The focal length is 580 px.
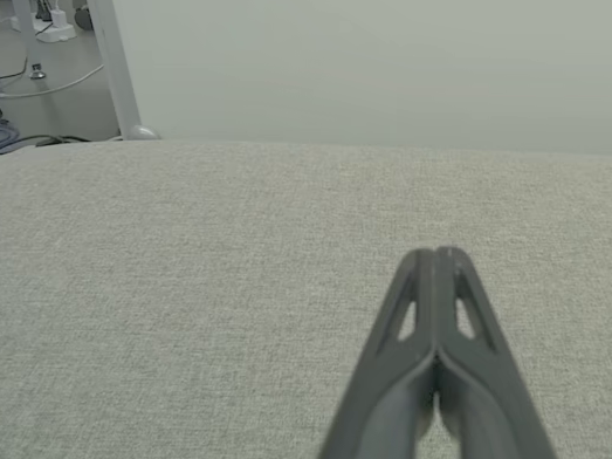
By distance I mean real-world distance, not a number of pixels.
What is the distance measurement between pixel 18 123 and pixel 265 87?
93.3cm

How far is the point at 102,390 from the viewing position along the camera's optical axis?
0.268 meters

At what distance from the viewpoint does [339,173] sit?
0.416 meters

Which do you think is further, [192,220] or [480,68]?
[480,68]

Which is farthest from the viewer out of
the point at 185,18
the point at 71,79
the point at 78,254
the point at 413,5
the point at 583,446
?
the point at 71,79

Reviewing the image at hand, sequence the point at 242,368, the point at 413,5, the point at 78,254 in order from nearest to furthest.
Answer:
the point at 242,368, the point at 78,254, the point at 413,5

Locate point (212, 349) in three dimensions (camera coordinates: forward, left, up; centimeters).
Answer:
(28.0, 4.3, -5.6)

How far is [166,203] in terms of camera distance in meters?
0.394

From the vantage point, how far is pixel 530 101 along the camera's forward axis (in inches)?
24.88

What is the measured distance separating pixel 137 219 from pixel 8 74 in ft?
4.932

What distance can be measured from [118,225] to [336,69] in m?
0.372

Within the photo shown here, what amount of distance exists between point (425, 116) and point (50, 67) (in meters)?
1.354

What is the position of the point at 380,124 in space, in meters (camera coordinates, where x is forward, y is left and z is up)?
(0.692, -0.092, 0.129)

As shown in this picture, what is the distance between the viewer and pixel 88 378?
0.902 feet

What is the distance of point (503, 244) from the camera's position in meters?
0.324

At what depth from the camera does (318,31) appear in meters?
0.640

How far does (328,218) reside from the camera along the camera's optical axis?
14.15 inches

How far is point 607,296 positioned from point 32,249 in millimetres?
328

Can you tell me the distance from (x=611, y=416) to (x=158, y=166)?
0.348 metres

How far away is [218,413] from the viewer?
25.1 centimetres

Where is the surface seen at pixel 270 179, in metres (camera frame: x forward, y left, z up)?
(0.411, 0.023, 0.036)

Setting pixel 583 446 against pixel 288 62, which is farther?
pixel 288 62

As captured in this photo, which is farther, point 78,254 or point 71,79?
point 71,79
